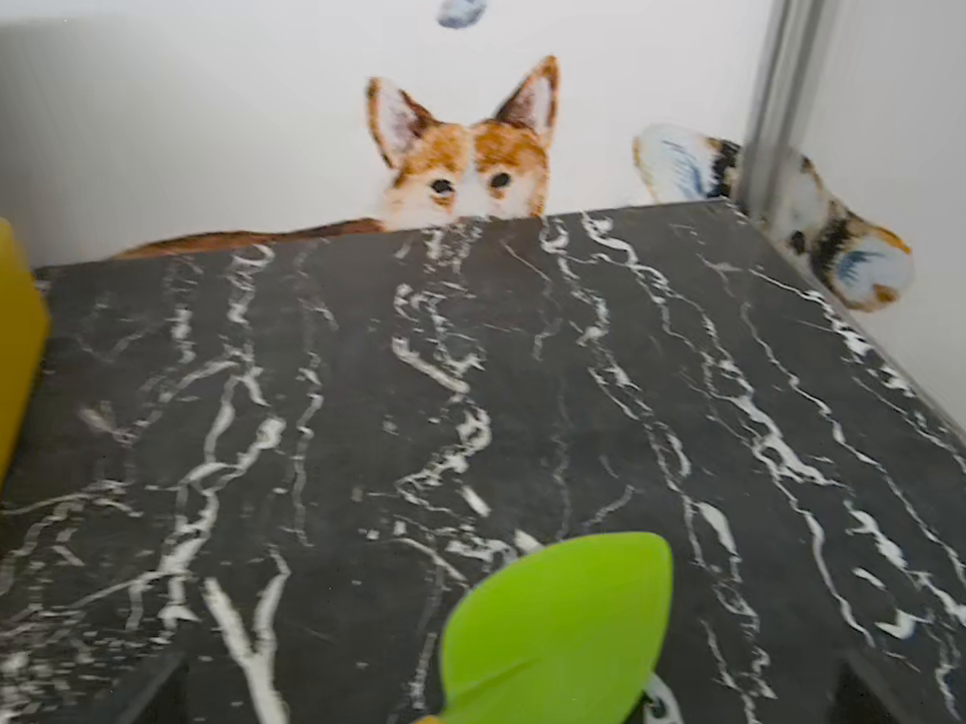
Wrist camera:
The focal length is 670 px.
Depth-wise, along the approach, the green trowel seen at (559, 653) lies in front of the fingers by 4.3 inches.
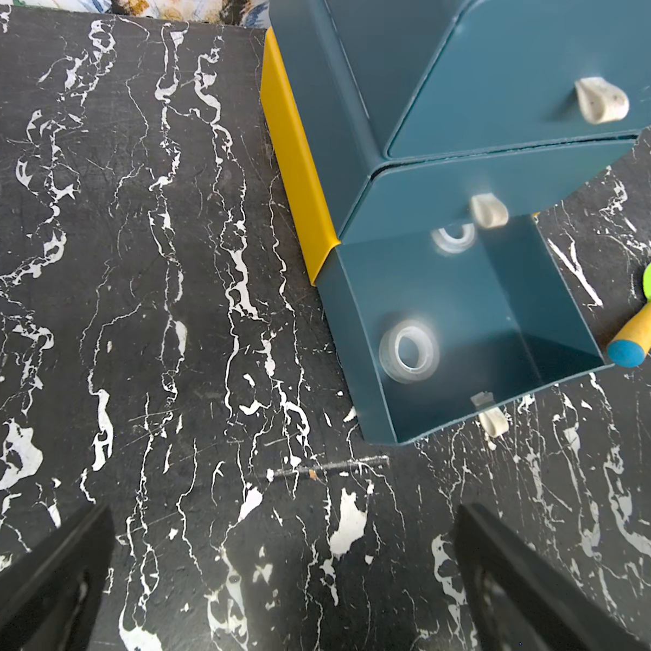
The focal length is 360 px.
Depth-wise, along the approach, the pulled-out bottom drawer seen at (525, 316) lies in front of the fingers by 9.3 inches.
